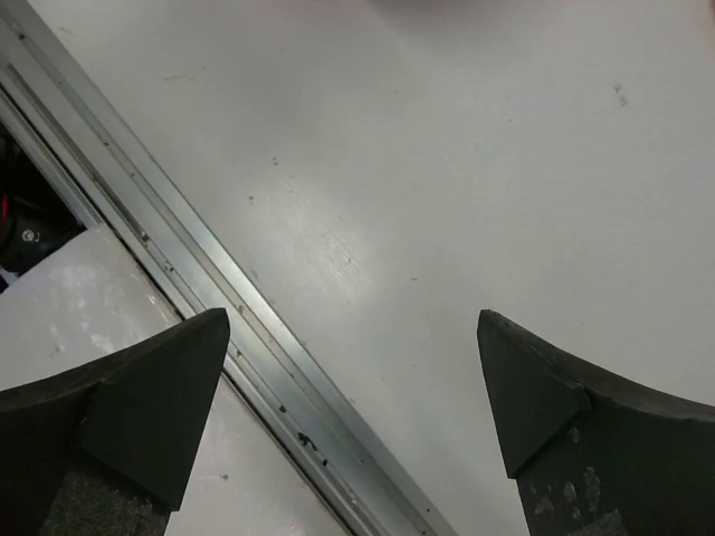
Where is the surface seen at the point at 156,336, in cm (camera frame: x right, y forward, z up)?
(-5.4, 11.1, -1.8)

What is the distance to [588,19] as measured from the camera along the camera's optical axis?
17.38 inches

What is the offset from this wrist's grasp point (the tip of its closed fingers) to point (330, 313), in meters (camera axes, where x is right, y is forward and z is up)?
(-0.026, 0.226, -0.022)

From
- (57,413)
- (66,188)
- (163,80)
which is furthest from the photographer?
(163,80)

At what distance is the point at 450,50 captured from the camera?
428 millimetres

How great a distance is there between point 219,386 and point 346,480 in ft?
0.422

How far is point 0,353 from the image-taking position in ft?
1.163

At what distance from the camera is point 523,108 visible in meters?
0.419

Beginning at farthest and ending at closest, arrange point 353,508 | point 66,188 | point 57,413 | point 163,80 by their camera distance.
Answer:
point 163,80 → point 66,188 → point 353,508 → point 57,413

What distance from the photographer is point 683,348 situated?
0.380m

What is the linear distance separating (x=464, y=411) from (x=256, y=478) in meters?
0.175

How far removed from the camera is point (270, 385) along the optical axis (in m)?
0.368

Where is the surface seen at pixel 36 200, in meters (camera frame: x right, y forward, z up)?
(-0.286, 0.374, 0.056)

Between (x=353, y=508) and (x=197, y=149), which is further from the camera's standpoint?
(x=197, y=149)

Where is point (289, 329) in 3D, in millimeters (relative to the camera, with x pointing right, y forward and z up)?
(-66, 372, -55)

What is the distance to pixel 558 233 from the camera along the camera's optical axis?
396 millimetres

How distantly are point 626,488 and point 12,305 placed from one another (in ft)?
1.462

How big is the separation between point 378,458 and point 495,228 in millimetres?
222

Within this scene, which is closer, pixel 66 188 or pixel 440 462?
pixel 440 462

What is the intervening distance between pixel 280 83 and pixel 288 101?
2.0 centimetres

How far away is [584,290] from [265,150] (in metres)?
0.314

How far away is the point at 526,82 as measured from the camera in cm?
42.4

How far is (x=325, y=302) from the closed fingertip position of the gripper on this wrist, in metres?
0.230

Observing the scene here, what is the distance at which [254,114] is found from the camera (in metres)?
0.407

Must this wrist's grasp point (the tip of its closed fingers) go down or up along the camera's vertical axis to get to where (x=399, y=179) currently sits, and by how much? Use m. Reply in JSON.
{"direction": "up", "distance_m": 0.097}

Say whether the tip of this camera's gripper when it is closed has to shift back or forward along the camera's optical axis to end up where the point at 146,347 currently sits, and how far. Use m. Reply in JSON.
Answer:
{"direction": "back", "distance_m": 0.045}

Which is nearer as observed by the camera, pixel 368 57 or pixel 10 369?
pixel 10 369
